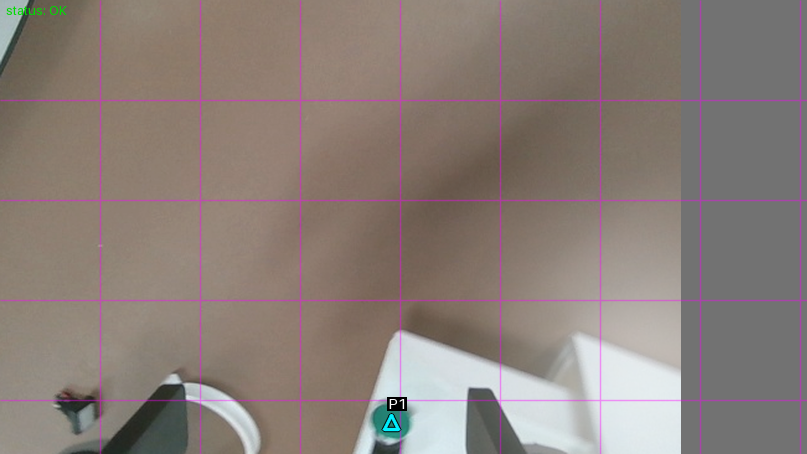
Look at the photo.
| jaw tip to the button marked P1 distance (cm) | 32.2 |
